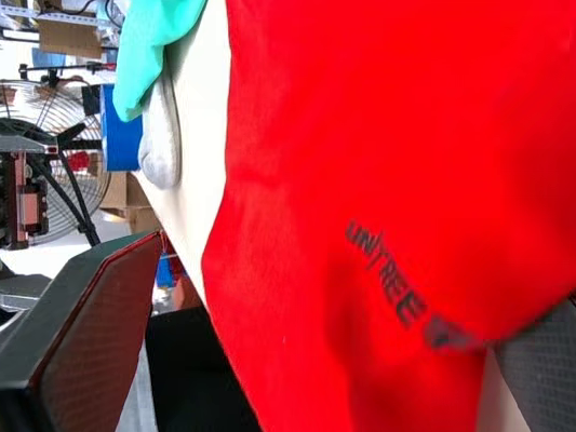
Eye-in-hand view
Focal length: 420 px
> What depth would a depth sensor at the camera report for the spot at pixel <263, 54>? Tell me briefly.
About 184 mm from the camera.
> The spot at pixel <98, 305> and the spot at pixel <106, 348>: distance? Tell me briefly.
About 8 mm.
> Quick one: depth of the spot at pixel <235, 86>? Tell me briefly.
Somewhere near 221 mm.
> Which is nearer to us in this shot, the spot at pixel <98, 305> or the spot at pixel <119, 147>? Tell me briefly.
The spot at pixel <98, 305>, I think.
